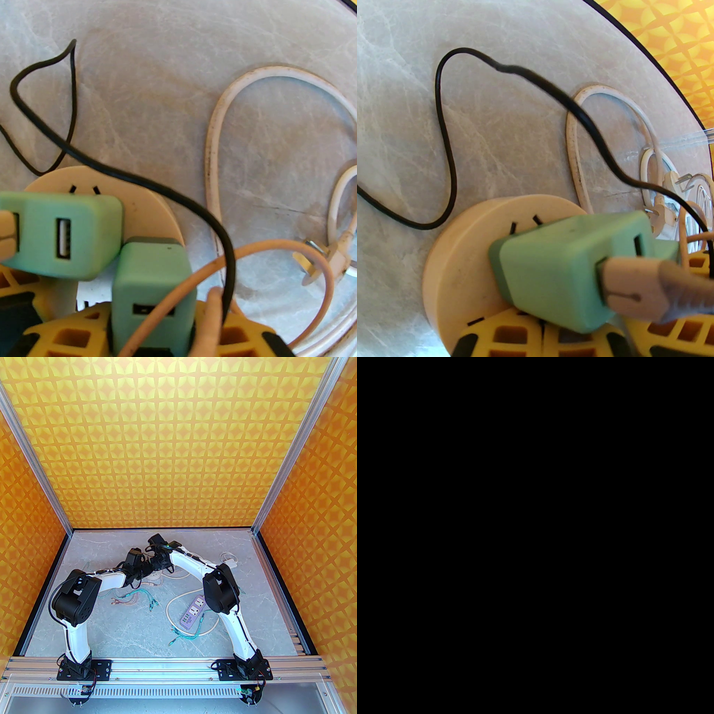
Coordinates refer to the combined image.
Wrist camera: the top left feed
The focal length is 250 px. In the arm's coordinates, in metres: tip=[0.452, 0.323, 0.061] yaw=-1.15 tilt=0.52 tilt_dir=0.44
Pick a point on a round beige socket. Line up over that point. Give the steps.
Round beige socket: pixel (141, 196)
Spot straight below the gripper: (149, 304)
Error right in the image ≈ -0.004 m
Error up in the image ≈ 0.042 m
Image right, in the arm's axes = (cos(yaw), sin(yaw)) = (cos(-1.15), sin(-1.15)) = (0.408, -0.913)
Image up, in the arm's axes = (-sin(yaw), cos(yaw)) = (0.913, 0.408)
Move = error right × image right + error up × image up = -0.004 × (0.408, -0.913) + 0.042 × (0.913, 0.408) = (0.037, 0.021) m
New position = tip + move = (0.452, 0.323) + (0.037, 0.021) = (0.489, 0.344) m
Distance to move = √(0.037² + 0.021²) = 0.043 m
Lined up to begin with (within 0.02 m)? 0.043 ≥ 0.02, so no
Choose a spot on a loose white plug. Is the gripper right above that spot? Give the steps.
Loose white plug: pixel (338, 263)
Spot straight below the gripper: (149, 304)
Error right in the image ≈ 0.111 m
Error up in the image ≈ 0.001 m
Image right, in the arm's axes = (cos(yaw), sin(yaw)) = (cos(-1.15), sin(-1.15)) = (0.408, -0.913)
Image up, in the arm's axes = (-sin(yaw), cos(yaw)) = (0.913, 0.408)
Move = error right × image right + error up × image up = 0.111 × (0.408, -0.913) + 0.001 × (0.913, 0.408) = (0.046, -0.101) m
New position = tip + move = (0.452, 0.323) + (0.046, -0.101) = (0.498, 0.222) m
Distance to move = √(0.046² + (-0.101)²) = 0.111 m
Lined up (within 0.02 m)? 0.111 ≥ 0.02, so no
